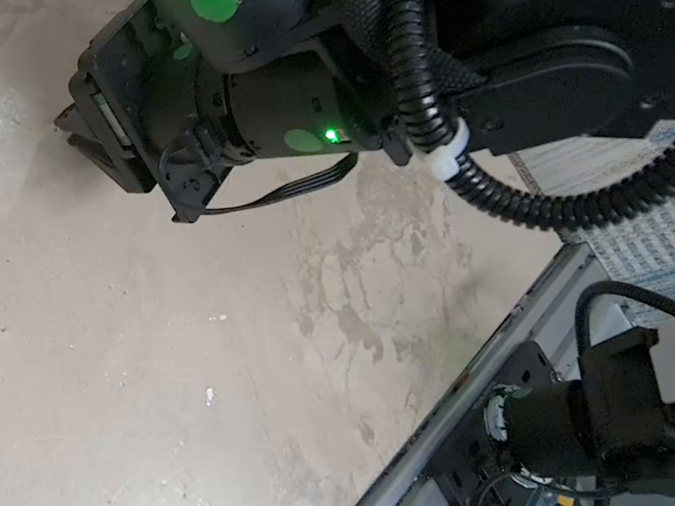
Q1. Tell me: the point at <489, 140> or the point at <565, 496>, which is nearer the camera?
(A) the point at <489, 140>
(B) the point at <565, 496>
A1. (A) the point at <489, 140>

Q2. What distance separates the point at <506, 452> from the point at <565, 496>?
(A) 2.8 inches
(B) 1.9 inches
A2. (A) 2.8 inches

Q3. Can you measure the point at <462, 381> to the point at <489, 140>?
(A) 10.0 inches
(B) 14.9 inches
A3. (B) 14.9 inches

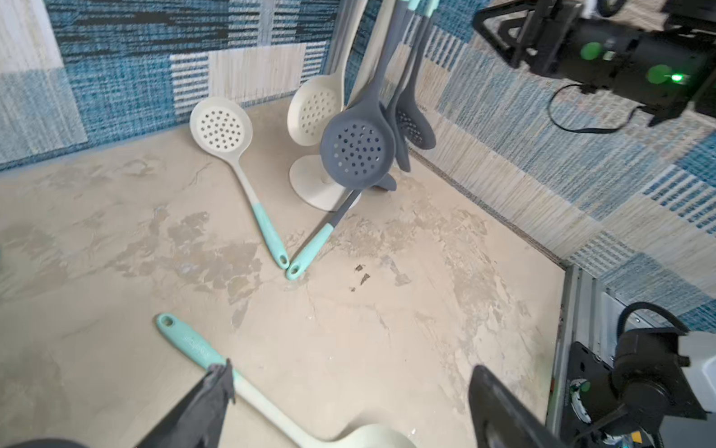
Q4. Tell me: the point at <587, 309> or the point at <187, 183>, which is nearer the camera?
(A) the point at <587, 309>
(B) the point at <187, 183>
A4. (B) the point at <187, 183>

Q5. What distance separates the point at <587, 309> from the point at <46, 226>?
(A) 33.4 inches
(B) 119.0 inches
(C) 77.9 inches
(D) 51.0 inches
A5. (A) 33.4 inches

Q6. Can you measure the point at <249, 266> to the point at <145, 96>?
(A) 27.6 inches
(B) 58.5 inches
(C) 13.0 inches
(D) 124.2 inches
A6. (C) 13.0 inches

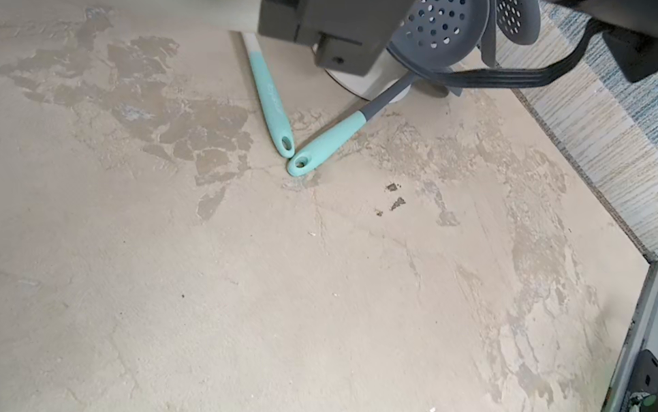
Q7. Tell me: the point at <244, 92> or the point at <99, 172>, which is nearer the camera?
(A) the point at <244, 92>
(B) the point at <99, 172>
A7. (B) the point at <99, 172>

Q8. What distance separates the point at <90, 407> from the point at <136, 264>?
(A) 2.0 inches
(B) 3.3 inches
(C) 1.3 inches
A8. (B) 3.3 inches

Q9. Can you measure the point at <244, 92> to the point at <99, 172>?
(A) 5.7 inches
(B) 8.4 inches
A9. (A) 5.7 inches

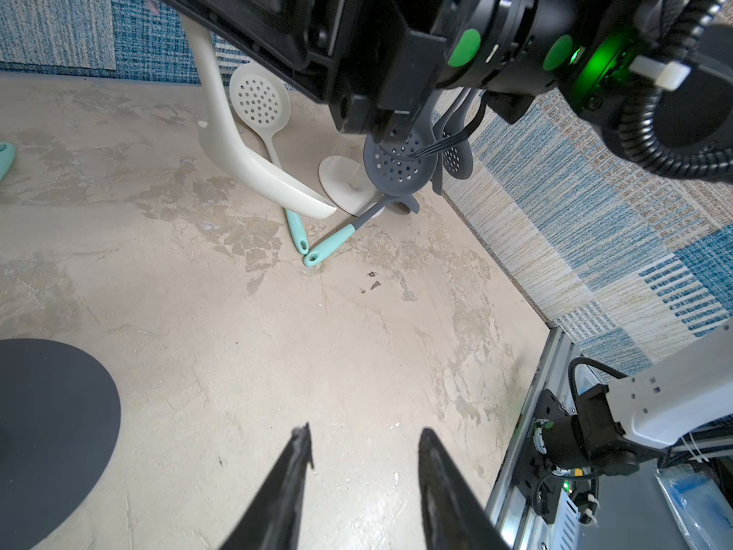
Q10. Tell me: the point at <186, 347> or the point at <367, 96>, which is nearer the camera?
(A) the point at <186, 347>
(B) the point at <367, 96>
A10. (B) the point at <367, 96>

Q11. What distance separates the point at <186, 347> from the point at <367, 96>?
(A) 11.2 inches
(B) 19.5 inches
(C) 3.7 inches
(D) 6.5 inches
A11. (A) 11.2 inches

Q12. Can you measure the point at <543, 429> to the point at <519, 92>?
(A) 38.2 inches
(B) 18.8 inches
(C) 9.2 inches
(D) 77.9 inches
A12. (B) 18.8 inches

